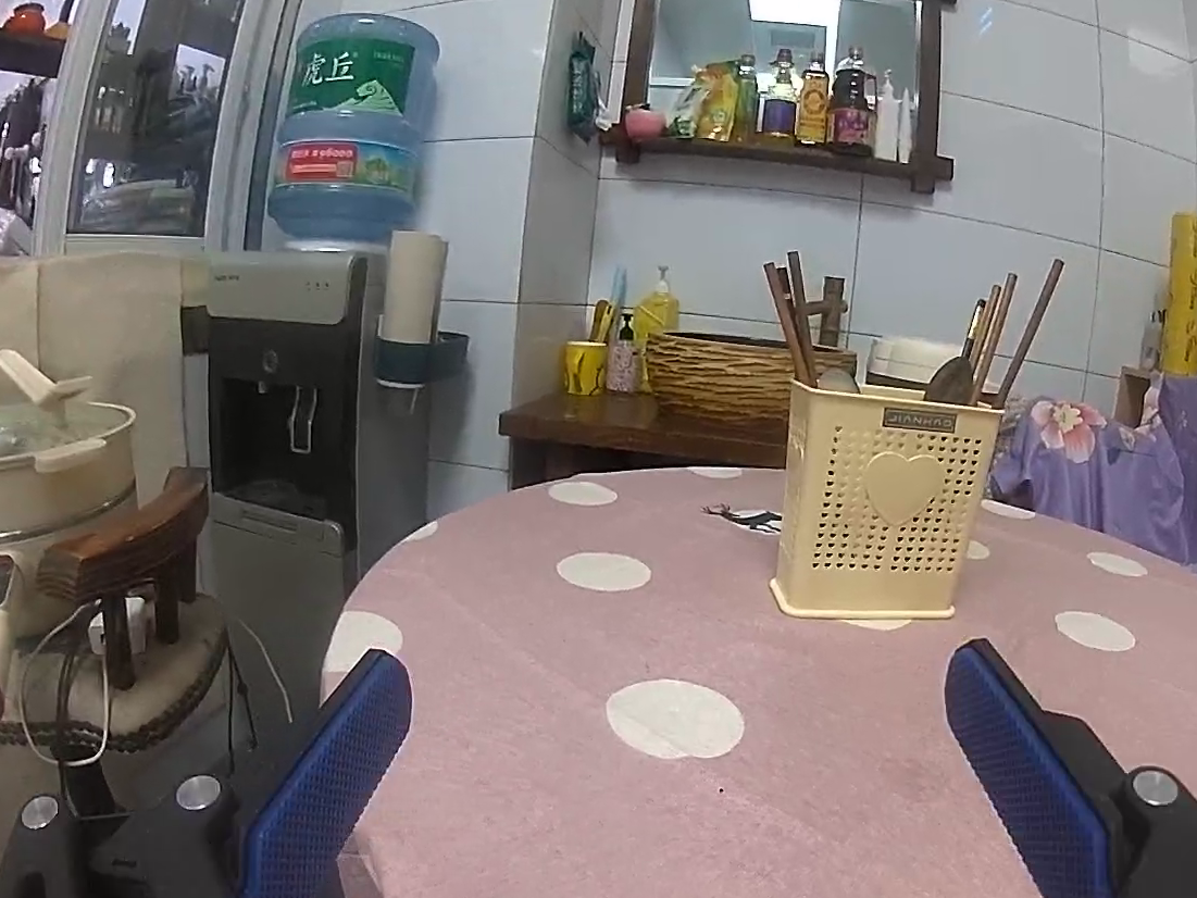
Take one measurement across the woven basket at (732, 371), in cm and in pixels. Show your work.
Physical size ≈ 13.8 cm
Edges: (714, 419), (722, 334)
Apparent size = √((722 - 714)² + (419 - 334)²) = 85 px
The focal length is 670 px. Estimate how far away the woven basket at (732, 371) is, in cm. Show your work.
Depth = focal length × physical size / apparent size = 670 × 13.8 / 85 = 108.8 cm
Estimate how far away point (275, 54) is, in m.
0.91
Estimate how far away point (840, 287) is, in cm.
132.0
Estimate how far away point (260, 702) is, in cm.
103.3
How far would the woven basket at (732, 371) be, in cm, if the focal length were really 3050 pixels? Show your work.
Depth = focal length × physical size / apparent size = 3050 × 13.8 / 85 = 495.2 cm
